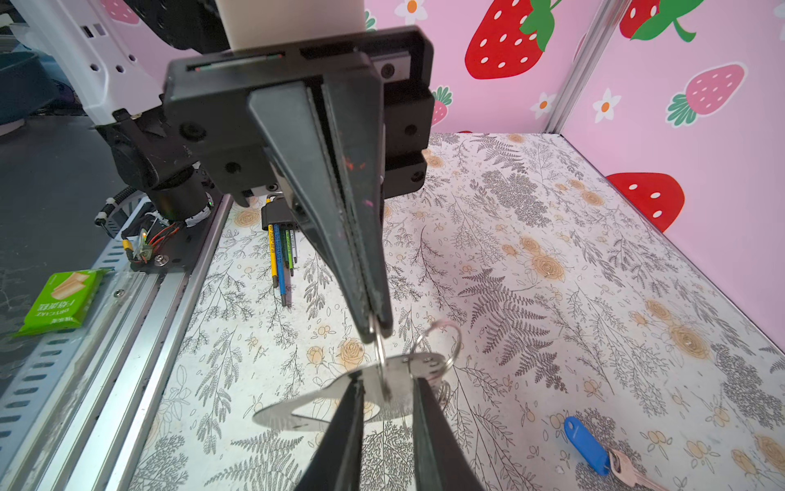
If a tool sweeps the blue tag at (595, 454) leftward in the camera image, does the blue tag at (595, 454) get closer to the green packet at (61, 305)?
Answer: yes
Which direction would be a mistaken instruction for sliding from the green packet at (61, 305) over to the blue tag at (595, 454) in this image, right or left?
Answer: left
